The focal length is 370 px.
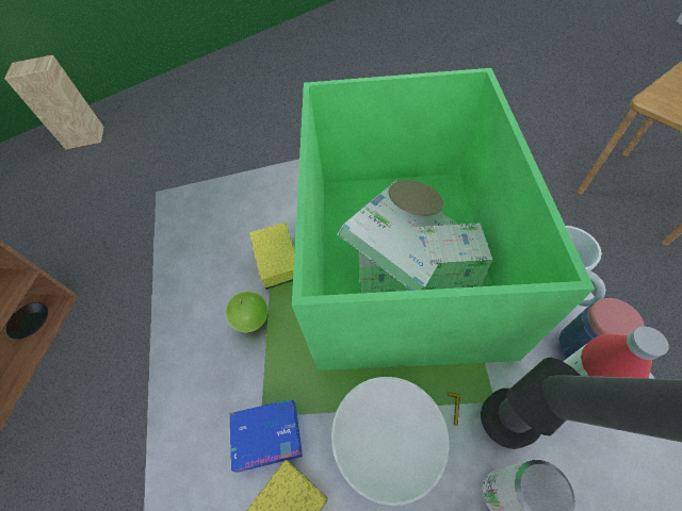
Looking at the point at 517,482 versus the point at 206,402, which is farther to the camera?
the point at 206,402

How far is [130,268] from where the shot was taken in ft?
5.34

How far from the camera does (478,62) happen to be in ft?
7.70

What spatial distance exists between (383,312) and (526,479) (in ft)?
0.68

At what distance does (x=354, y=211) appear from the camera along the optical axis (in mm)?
725

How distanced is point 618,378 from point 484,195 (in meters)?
0.39

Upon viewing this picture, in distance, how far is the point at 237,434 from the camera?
48.9 centimetres

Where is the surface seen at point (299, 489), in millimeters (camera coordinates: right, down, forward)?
(-50, 282, 447)

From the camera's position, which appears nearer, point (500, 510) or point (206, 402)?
point (500, 510)

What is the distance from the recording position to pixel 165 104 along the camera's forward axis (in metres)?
2.32

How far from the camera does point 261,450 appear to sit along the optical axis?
1.564ft

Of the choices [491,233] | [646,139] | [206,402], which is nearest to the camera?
[206,402]

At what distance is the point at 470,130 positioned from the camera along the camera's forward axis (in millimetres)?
674

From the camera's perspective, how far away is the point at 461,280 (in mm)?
592

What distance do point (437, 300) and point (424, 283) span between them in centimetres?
13.8

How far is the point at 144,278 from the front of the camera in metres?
1.59

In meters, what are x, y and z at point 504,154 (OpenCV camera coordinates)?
(0.236, -0.145, 0.534)

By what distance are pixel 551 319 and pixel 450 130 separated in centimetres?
39.4

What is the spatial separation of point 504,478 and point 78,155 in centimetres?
250.9

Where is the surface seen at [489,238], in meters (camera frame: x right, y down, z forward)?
(0.247, -0.027, 0.614)

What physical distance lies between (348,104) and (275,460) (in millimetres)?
547

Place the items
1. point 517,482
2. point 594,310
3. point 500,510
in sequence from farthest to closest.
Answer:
point 594,310 → point 500,510 → point 517,482
